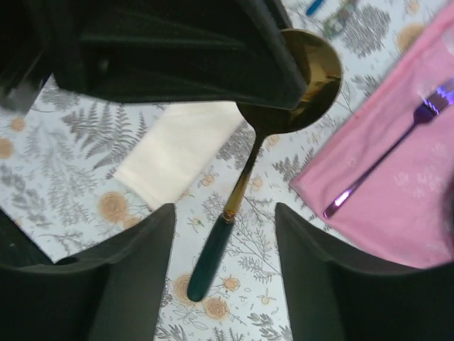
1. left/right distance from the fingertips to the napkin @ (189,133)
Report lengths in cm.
4.5cm to the left, roughly.
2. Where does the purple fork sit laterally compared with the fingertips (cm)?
Something like 25.0cm to the right.
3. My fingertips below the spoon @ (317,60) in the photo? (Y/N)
Y.
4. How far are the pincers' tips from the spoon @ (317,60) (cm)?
The fingertips are 8.5cm from the spoon @ (317,60).
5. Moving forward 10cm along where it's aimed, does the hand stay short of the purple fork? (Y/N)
Y
